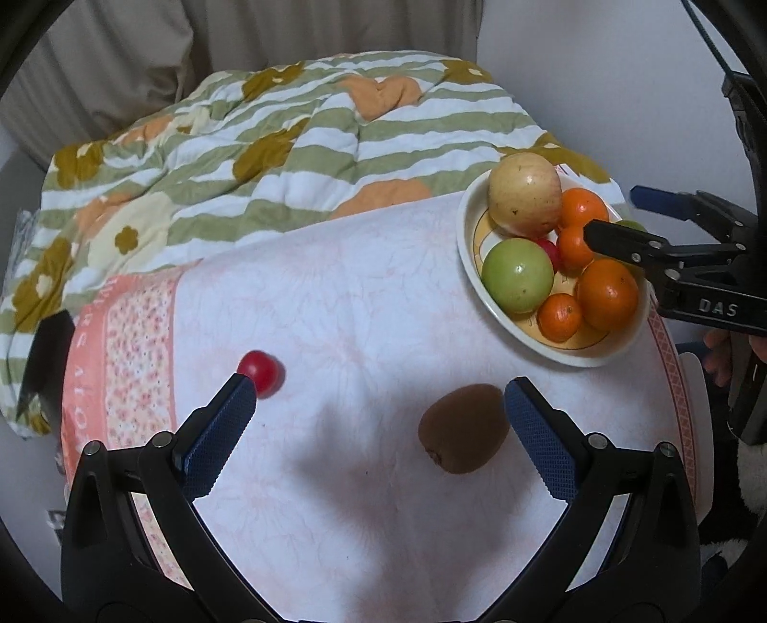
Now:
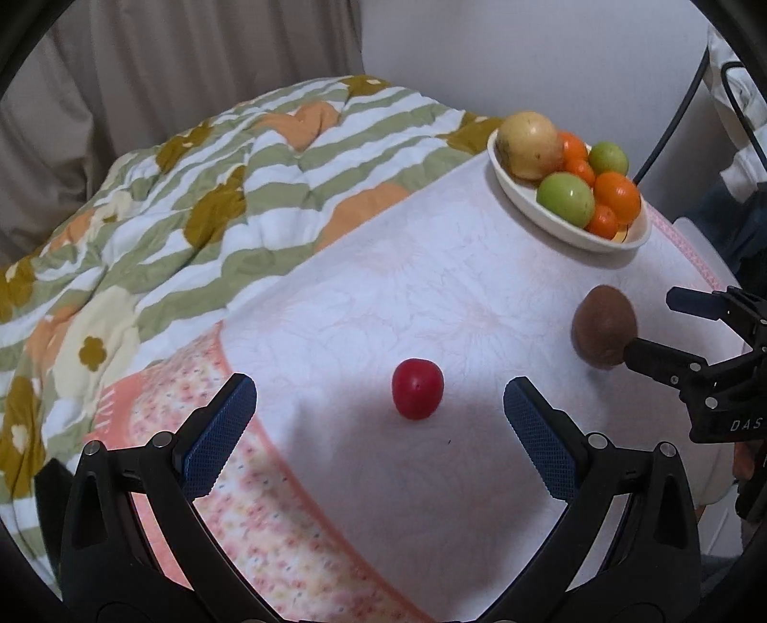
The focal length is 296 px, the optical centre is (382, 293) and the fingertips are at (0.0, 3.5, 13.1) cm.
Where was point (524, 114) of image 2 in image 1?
[521, 158]
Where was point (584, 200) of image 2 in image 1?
[525, 285]
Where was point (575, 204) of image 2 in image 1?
[510, 285]
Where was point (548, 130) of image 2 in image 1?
[540, 185]
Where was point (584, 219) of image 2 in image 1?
[517, 304]
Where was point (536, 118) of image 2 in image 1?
[530, 166]
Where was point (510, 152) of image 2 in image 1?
[490, 196]
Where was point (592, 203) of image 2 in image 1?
[538, 291]
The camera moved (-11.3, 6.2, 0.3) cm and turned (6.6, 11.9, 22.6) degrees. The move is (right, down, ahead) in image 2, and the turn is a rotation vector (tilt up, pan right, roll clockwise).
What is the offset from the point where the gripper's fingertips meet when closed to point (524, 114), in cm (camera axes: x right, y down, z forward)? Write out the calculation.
Same point in image 1: (521, 158)
Lens distortion: too large to triangulate
Depth by eye: about 22.3 cm
Right of the camera: about 13.8 cm
Down from the camera: about -17.3 cm
Offset = (right, down, depth) - fingertips = (13.8, -17.3, 22.3) - (0.0, 3.5, 13.1) = (13.8, -20.8, 9.2) cm
Is that point where the fingertips would close? no
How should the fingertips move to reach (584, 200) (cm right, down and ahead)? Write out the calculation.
Same point in image 1: (525, 285)
Lens distortion: too large to triangulate
Depth by eye: about 19.2 cm
Right of the camera: about 16.6 cm
Down from the camera: about -7.6 cm
Offset = (right, down, depth) - fingertips = (16.6, -7.6, 19.2) - (0.0, 3.5, 13.1) = (16.6, -11.1, 6.1) cm
Is that point where the fingertips would close? no
